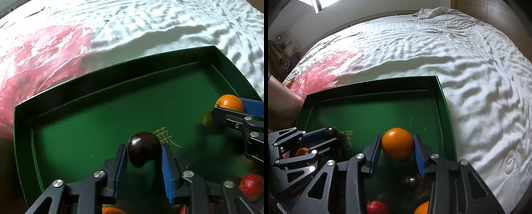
[INFO] the green tray at pixel 119,67 vs the spot at 170,24 farther: The spot at 170,24
[INFO] the spot at 57,51 to the dark plum at pixel 144,150 dist: 19.9cm
[INFO] the dark plum at pixel 144,150 distance from lens: 10.9cm
[INFO] depth to the pink plastic bag at pixel 28,68: 16.0cm
